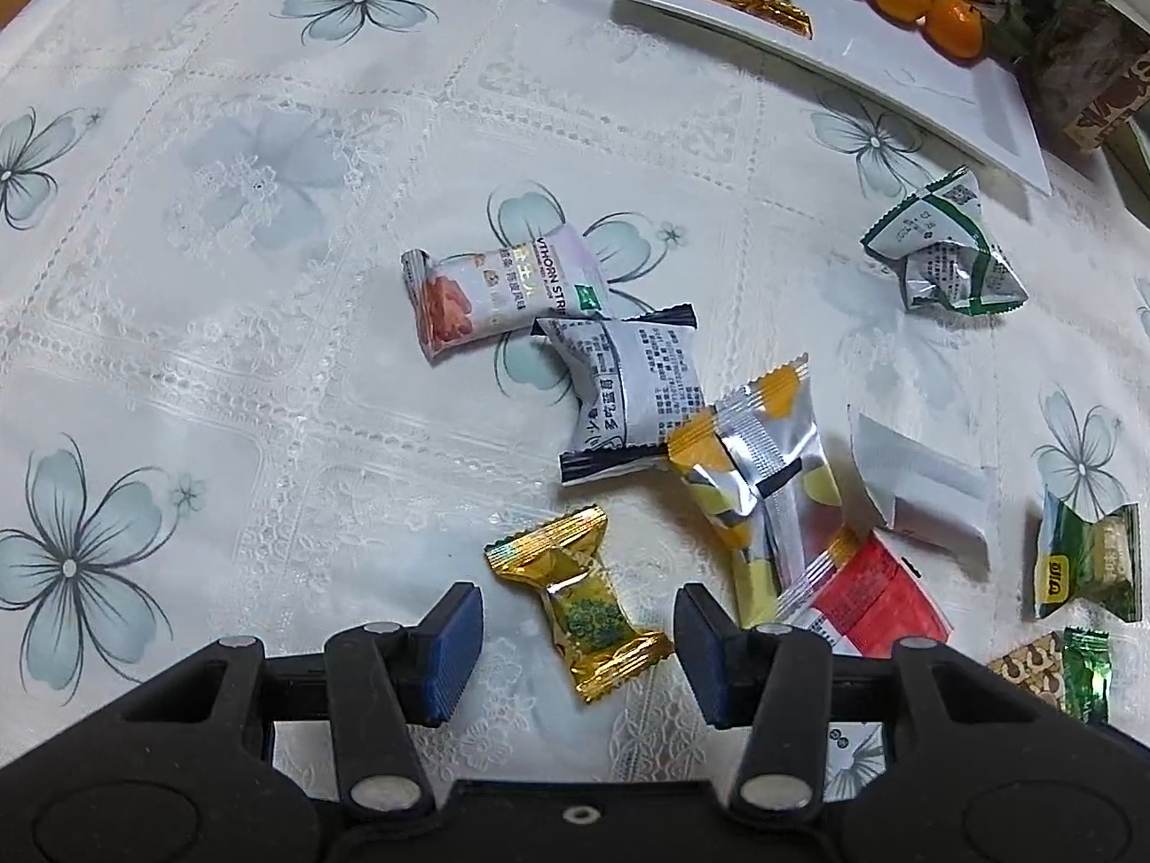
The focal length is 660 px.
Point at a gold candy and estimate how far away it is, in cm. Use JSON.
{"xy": [600, 644], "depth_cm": 17.3}
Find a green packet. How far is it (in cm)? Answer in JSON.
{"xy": [934, 240], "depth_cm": 22.8}
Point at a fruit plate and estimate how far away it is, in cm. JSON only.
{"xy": [974, 103], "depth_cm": 30.9}
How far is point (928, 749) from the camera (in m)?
0.062
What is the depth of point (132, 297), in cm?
18.5
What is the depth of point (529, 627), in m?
0.184
